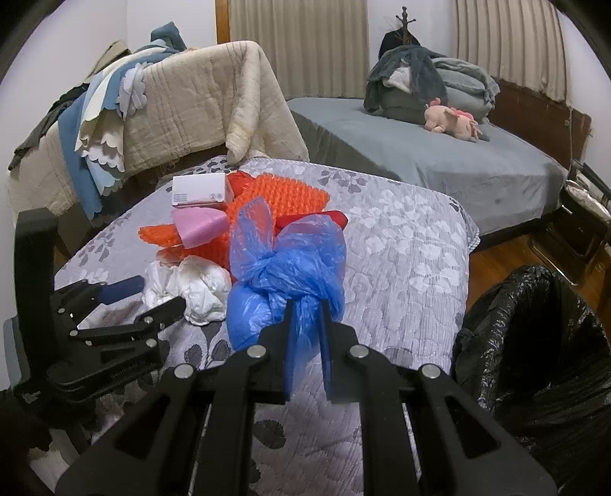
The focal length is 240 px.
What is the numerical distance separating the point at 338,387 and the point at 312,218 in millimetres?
117

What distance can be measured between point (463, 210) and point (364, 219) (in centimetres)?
19.1

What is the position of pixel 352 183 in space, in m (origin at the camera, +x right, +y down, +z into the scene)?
(0.076, -0.110, 0.375)

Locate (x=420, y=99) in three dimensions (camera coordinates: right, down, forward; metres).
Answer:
(0.624, -0.825, 0.978)

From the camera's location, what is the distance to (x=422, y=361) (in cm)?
15.2

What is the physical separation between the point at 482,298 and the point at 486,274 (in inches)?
35.87

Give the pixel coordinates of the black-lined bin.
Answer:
(535, 343)

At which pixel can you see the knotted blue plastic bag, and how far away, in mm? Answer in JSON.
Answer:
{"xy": [285, 267], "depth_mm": 132}

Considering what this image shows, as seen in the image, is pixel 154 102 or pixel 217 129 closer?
pixel 154 102

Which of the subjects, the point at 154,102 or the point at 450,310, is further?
the point at 154,102

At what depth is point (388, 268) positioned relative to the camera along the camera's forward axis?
23.3 cm

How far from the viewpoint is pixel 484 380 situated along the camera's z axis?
4.13 inches

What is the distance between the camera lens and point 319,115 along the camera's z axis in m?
1.17

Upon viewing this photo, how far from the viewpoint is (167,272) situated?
18.5 centimetres

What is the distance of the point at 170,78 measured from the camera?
35.9cm

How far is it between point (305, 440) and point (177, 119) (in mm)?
625

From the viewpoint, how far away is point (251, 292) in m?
0.14

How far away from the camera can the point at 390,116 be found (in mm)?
1237

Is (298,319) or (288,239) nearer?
(298,319)
